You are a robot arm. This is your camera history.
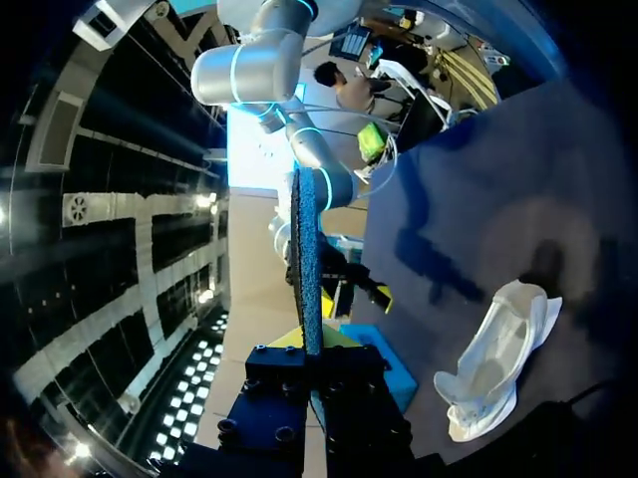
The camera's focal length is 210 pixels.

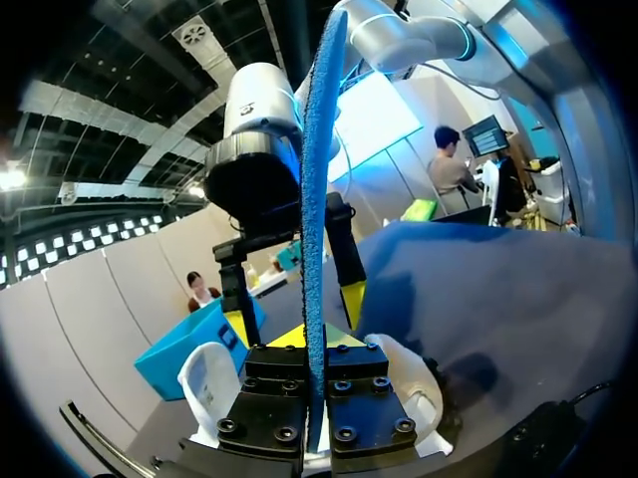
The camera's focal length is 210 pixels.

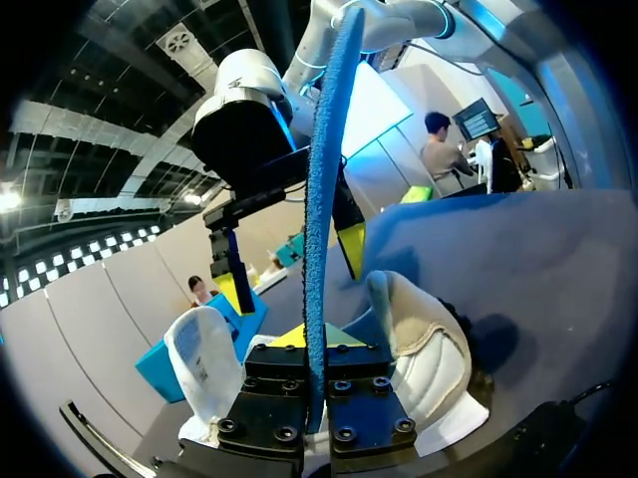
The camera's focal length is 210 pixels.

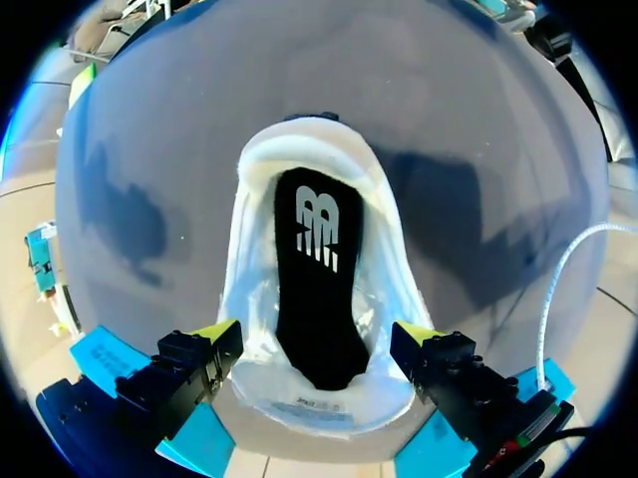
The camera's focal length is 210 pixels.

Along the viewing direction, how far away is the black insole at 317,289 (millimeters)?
151 mm
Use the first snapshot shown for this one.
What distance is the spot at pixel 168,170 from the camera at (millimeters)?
4235 mm
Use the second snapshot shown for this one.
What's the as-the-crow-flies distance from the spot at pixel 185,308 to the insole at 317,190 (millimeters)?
2485 mm
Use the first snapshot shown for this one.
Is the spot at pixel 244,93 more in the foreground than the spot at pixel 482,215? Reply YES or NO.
YES
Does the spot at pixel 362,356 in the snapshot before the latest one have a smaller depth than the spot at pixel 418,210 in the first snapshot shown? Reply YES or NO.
YES
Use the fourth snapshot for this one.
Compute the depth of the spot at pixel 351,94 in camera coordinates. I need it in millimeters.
153 mm
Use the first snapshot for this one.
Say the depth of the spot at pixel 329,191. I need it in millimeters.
431 mm
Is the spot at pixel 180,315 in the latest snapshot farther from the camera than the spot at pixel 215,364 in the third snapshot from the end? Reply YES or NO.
YES
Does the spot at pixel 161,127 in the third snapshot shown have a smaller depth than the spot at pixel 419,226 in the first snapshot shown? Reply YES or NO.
NO
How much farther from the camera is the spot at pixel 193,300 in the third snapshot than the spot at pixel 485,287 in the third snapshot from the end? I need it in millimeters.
1835 mm
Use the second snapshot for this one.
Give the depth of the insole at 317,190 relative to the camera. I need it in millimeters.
61 mm
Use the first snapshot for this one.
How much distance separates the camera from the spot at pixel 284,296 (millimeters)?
2613 mm
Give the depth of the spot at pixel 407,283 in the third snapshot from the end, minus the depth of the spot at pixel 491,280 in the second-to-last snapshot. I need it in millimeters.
212 mm
